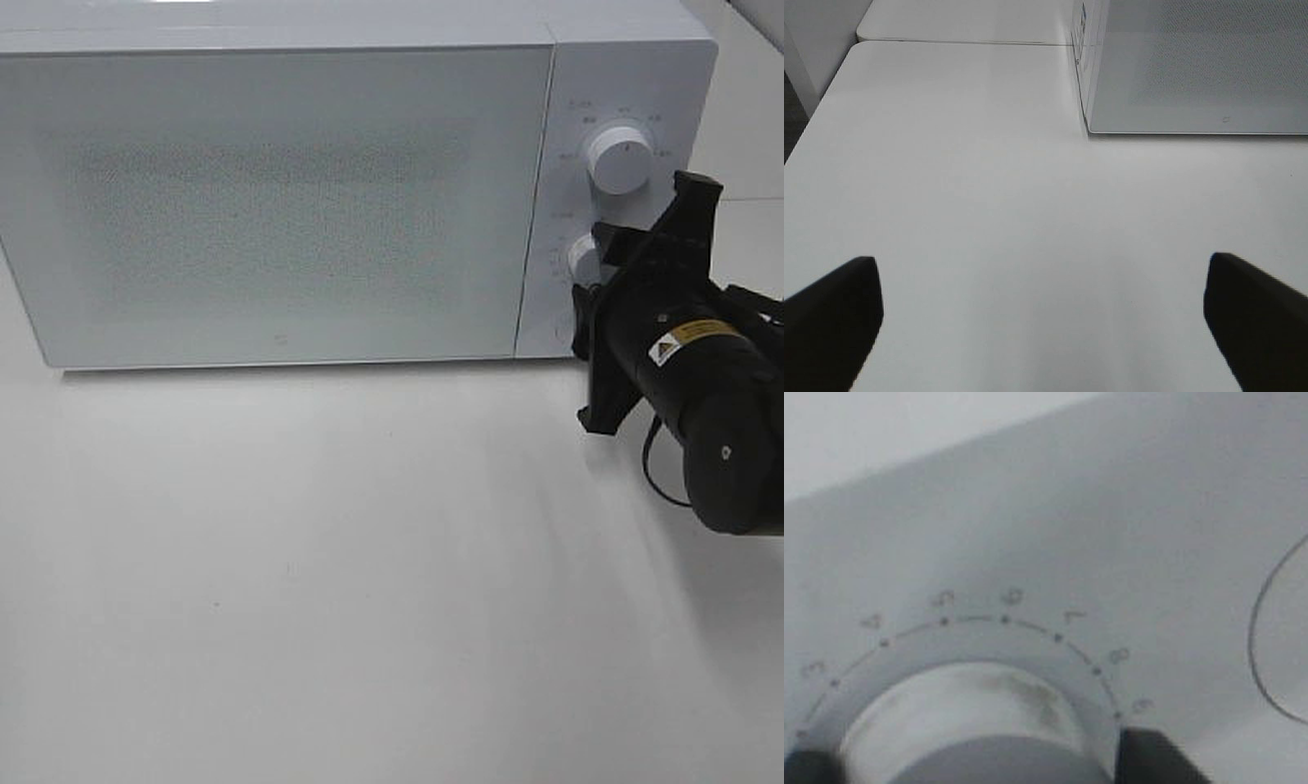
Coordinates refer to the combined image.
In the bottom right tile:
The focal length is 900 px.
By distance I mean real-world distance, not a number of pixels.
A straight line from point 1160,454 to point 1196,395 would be 1 cm long.
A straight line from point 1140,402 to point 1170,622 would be 3 cm long.
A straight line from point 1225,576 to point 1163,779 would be 3 cm long.
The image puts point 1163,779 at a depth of 11 cm.
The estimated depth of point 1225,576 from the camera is 13 cm.
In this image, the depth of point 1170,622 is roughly 13 cm.
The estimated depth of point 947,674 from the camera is 11 cm.
